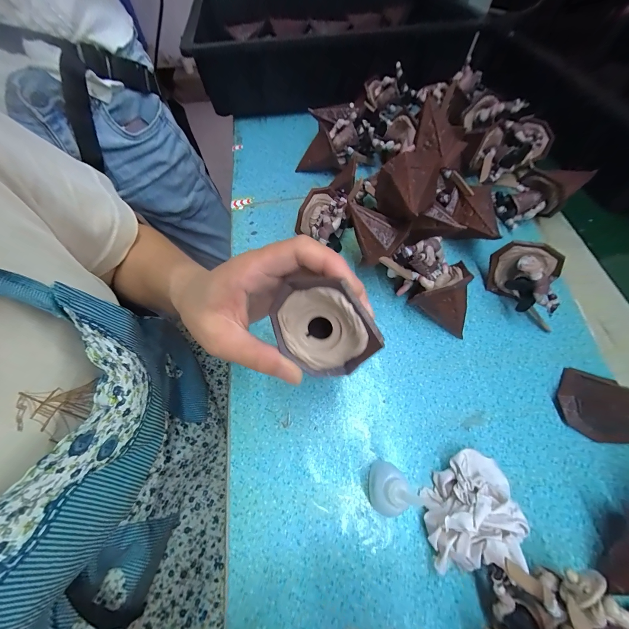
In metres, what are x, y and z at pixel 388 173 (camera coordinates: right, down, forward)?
(0.070, -0.133, 0.257)

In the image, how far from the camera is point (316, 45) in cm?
43.2

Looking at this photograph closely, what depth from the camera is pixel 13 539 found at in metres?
0.159

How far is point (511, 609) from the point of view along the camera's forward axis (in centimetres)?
17.2

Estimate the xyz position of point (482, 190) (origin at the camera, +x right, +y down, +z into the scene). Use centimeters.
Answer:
(20.9, -15.4, 33.9)

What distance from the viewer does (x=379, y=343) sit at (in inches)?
5.62

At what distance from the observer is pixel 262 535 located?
213 millimetres

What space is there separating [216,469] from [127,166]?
0.452m

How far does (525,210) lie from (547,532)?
0.341 m

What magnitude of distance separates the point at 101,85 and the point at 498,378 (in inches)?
21.65

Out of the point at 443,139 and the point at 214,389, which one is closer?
the point at 443,139

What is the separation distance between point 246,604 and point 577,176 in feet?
1.777

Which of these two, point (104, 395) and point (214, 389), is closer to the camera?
point (104, 395)

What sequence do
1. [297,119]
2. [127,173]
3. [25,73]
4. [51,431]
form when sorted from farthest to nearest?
[297,119]
[127,173]
[25,73]
[51,431]

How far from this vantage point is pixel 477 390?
26.2cm

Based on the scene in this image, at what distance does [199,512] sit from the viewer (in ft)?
1.175

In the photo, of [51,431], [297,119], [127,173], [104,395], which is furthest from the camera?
[297,119]

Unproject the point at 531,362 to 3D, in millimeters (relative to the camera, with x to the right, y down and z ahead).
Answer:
(219, 49, 275)

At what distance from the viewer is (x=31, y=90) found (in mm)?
292

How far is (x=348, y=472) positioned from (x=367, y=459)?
2.0 cm

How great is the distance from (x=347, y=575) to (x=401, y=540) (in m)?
0.047

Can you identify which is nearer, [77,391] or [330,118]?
[77,391]

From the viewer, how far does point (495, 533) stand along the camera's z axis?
7.27 inches
